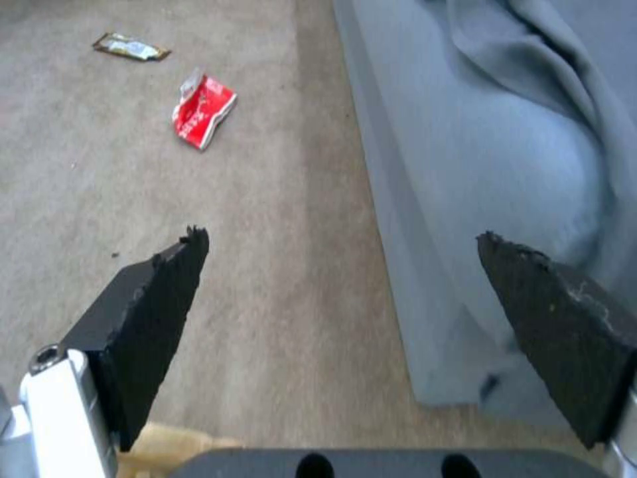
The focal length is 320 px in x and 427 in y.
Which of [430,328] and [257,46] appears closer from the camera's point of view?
[430,328]

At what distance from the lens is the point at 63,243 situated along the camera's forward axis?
0.524 m

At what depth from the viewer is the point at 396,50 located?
294 mm

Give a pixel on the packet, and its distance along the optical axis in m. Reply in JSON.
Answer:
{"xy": [202, 109], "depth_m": 0.694}

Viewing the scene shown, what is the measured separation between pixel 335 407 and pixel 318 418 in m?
0.023

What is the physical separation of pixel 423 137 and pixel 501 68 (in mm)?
71

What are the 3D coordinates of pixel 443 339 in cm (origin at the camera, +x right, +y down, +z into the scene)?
(11.9, 7.2, 30.9)

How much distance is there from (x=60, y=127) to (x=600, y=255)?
0.898 metres

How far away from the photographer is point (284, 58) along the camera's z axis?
87.6cm

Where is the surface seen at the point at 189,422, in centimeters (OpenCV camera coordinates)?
(-15.6, 16.5, 38.5)

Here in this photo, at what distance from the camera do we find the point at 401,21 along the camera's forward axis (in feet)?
0.928

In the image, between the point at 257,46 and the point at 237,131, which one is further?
the point at 257,46

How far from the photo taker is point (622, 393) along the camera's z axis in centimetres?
7.2

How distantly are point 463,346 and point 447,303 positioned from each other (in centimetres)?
3.1

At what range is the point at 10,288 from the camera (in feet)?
1.567

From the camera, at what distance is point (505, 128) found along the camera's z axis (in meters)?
0.179

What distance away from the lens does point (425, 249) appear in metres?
0.323

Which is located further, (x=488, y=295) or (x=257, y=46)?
(x=257, y=46)
